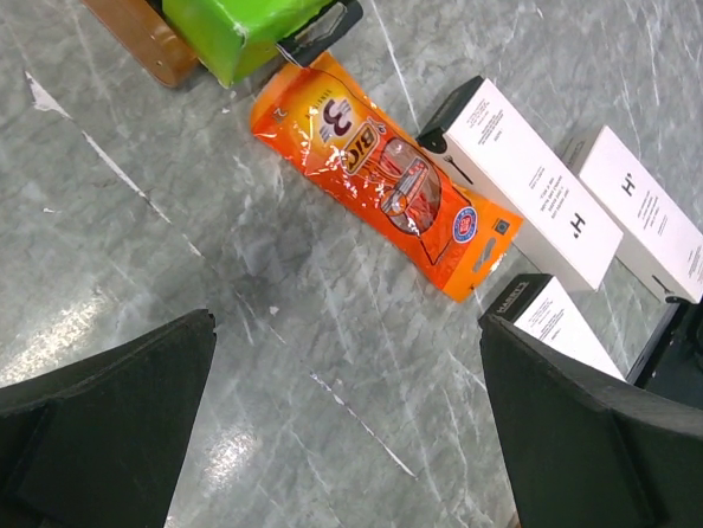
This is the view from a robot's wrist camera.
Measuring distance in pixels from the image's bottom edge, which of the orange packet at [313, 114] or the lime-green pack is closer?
The orange packet.

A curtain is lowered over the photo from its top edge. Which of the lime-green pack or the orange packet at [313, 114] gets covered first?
The lime-green pack.

